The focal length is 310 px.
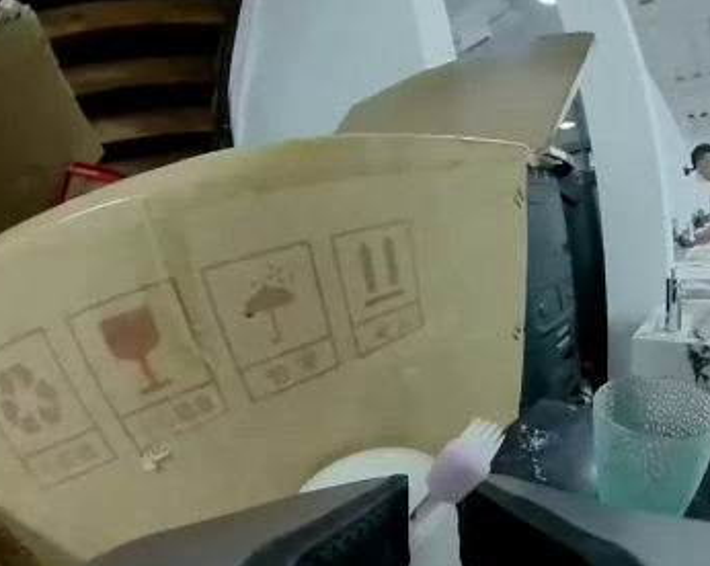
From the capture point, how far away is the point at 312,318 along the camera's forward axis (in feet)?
0.510

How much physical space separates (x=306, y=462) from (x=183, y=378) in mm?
83

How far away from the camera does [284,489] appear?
6.21 inches

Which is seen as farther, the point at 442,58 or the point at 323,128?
the point at 323,128

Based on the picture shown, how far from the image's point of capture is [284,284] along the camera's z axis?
0.483 ft

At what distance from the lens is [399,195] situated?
0.169 metres

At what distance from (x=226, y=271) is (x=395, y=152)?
0.104 metres

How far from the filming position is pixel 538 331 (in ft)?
2.545

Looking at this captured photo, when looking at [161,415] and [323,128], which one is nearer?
[161,415]

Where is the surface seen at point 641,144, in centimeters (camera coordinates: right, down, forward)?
(95.4, -53.3, 75.5)

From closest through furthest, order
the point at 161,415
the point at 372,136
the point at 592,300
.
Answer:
the point at 161,415 < the point at 372,136 < the point at 592,300

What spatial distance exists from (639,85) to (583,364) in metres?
1.098

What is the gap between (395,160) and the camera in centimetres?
16.5

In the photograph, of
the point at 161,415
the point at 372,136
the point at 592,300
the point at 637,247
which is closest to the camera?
the point at 161,415

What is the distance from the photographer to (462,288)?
205 mm

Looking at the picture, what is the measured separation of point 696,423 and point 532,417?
0.197 m

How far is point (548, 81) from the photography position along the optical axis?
10.36 inches

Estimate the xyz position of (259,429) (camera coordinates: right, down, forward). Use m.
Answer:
(-0.051, 0.073, 0.149)

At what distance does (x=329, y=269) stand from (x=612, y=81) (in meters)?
1.341

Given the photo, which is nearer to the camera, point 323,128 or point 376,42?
point 376,42

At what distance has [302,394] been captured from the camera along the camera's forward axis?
0.517 ft

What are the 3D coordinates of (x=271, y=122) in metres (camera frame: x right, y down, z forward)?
(-0.379, -0.699, 1.323)

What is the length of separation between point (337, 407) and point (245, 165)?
13.0 cm
